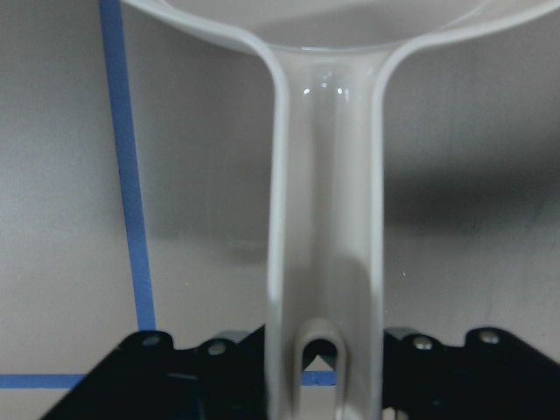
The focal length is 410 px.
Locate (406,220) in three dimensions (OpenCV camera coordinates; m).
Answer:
(0.061, 0.006, 0.209)

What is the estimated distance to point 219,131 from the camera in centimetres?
19.7

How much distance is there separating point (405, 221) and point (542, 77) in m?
0.093

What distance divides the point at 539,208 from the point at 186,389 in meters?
0.193

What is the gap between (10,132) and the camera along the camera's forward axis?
196 mm

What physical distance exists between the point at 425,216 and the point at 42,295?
0.675 ft

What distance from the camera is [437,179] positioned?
204mm

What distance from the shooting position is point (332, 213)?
163 mm

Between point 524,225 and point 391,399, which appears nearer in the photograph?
point 391,399

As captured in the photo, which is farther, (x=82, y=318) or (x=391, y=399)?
(x=82, y=318)

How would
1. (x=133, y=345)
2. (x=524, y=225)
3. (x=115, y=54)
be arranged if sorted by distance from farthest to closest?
(x=524, y=225), (x=115, y=54), (x=133, y=345)

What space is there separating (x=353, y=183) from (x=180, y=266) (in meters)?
0.106

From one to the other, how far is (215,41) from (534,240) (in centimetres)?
18.6

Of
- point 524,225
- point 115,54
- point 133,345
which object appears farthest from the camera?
point 524,225

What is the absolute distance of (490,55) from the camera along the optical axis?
19.0 centimetres

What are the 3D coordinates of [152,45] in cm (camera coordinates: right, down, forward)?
(-6.1, -7.5, 18.7)

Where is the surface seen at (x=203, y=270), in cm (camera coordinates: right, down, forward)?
(-4.4, 3.2, 21.5)

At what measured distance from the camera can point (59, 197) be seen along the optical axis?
204mm

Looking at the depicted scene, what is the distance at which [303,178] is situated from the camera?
0.536ft

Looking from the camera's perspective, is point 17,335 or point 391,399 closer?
point 391,399

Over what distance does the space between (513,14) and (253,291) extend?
181 mm

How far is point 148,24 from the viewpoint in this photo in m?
0.184

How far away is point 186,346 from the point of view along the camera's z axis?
225mm
